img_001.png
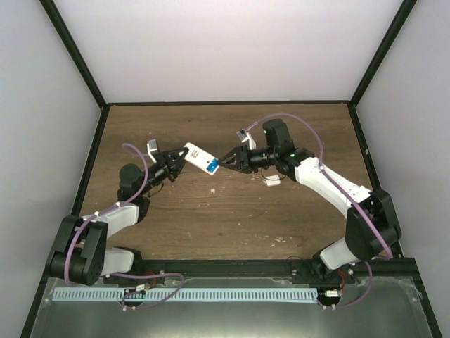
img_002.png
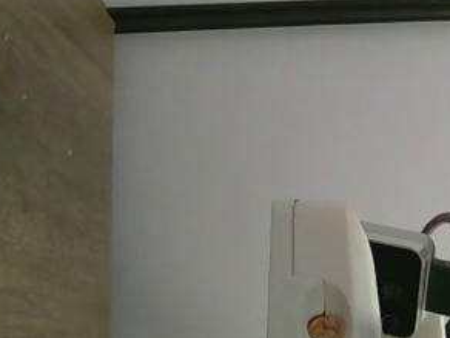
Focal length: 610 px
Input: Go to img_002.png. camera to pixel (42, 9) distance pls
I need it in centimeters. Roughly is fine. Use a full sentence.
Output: Pixel (42, 9) lies at roughly 62 cm from the camera.
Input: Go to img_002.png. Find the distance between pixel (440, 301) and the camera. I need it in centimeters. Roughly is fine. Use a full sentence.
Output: Along the camera's viewing axis, pixel (440, 301) is 25 cm out.
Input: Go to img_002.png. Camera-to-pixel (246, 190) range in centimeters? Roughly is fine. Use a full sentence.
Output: The estimated depth of pixel (246, 190) from the camera is 85 cm.
